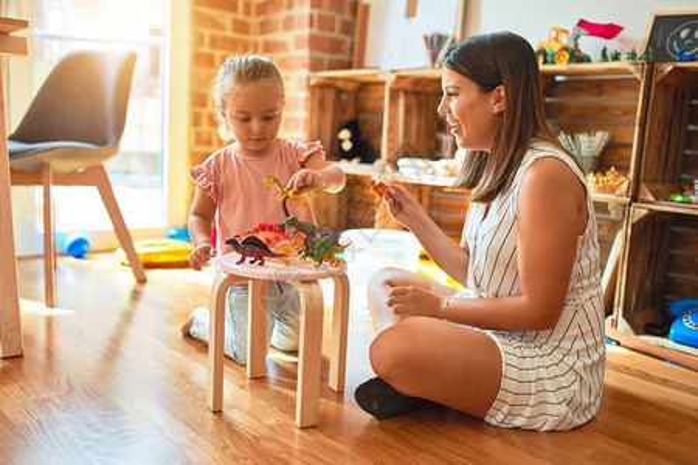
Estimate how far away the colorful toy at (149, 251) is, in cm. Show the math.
Edge pixels: (115, 253), (190, 253)
Physical span ≈ 30.2 cm
Span in pixels = 190 − 115 = 75 px
Focal length ≈ 670 px
Depth = focal length × physical span ÷ span in pixels = 670 × 30.2 ÷ 75 = 269.8 cm
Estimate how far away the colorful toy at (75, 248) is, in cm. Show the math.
Edge pixels: (64, 246), (90, 246)
Physical span ≈ 10.8 cm
Span in pixels = 90 − 64 = 26 px
Depth = focal length × physical span ÷ span in pixels = 670 × 10.8 ÷ 26 = 278.3 cm
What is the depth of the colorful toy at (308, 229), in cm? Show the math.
Edge pixels: (284, 220), (328, 234)
Physical span ≈ 8.8 cm
Span in pixels = √((328 − 284)² + (234 − 220)²) = 46 px
Depth = focal length × physical span ÷ span in pixels = 670 × 8.8 ÷ 46 = 128.2 cm
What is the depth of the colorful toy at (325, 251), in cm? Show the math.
Edge pixels: (300, 256), (349, 243)
Physical span ≈ 9.5 cm
Span in pixels = √((349 − 300)² + (256 − 243)²) = 51 px
Depth = focal length × physical span ÷ span in pixels = 670 × 9.5 ÷ 51 = 124.8 cm
